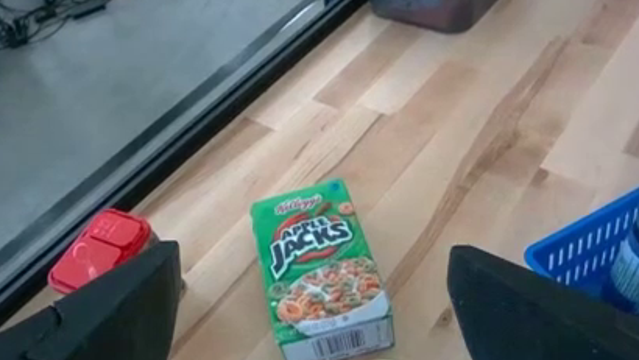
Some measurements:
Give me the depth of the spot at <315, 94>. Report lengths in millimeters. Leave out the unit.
532

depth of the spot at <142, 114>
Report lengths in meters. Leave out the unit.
2.170

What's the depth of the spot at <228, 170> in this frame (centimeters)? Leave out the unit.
47.7

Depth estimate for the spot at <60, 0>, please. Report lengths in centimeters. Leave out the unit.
307.1

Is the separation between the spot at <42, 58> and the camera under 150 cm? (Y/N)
N

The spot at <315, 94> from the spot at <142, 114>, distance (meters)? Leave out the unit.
1.826

